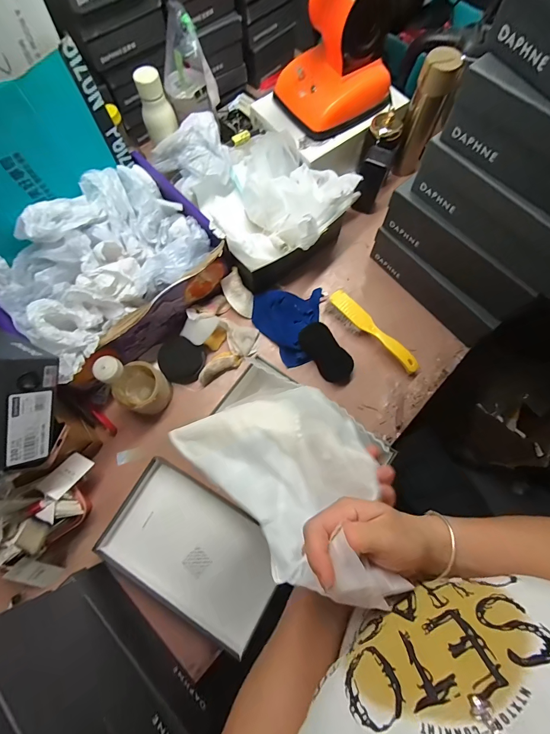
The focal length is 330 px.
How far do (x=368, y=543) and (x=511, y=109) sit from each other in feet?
1.723

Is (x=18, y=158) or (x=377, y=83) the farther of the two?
(x=377, y=83)

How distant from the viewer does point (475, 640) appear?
0.215 meters

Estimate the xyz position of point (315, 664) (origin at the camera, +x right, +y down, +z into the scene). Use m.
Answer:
(0.037, 0.276, 0.306)

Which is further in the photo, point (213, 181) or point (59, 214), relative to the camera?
point (213, 181)

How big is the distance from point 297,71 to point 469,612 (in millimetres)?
923

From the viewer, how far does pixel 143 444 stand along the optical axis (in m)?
0.672

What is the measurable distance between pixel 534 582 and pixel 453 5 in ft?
3.790

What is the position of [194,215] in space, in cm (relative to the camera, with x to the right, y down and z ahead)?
(-15.5, -29.1, 63.6)

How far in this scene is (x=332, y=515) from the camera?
263 mm

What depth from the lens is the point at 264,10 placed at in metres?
0.793

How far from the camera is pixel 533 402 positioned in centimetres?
93.6

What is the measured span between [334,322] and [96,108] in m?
0.575

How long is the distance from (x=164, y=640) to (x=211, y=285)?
635 millimetres

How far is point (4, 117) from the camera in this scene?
1.626 feet

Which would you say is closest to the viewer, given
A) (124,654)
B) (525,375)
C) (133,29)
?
(124,654)

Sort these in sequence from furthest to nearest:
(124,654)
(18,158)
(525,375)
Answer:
(525,375) > (18,158) > (124,654)

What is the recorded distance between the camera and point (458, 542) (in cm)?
29.9

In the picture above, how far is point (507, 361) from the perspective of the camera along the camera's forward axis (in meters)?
0.955

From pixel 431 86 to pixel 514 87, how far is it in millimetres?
314

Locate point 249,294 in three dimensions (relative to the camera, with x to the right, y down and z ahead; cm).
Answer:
(-5.5, -15.6, 70.9)

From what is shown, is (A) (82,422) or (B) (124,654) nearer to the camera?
(B) (124,654)

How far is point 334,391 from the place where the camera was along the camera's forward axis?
680mm
